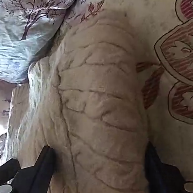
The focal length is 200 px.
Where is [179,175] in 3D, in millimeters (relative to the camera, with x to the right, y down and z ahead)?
(36, 34, 78)

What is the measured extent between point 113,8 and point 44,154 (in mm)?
115

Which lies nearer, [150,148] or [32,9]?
[150,148]

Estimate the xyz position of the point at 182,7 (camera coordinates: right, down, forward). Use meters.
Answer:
(0.048, -0.049, 0.097)

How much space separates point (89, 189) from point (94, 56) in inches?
2.46

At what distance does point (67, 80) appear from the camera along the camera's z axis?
108mm

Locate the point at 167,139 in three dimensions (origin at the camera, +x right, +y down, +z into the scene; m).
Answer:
(0.038, 0.023, 0.102)

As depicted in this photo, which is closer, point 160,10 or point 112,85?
point 112,85

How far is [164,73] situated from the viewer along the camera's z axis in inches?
4.20

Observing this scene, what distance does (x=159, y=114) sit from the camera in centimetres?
10.7

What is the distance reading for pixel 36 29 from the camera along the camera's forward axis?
20.3 centimetres

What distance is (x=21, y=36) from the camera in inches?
7.88

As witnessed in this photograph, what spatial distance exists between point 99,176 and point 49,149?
3.8 cm

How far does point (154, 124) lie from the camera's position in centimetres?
11.0

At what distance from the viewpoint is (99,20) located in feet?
0.35

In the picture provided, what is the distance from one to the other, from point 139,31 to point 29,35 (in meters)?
0.13

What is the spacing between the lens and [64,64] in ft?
0.37

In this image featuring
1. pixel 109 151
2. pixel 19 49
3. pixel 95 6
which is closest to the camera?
pixel 109 151

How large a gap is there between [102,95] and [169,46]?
0.161 feet

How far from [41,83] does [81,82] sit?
0.07 metres

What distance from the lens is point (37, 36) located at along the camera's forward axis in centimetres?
21.3

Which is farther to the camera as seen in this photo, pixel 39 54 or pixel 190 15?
pixel 39 54

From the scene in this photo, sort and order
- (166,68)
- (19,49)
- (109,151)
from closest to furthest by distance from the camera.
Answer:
(109,151) → (166,68) → (19,49)
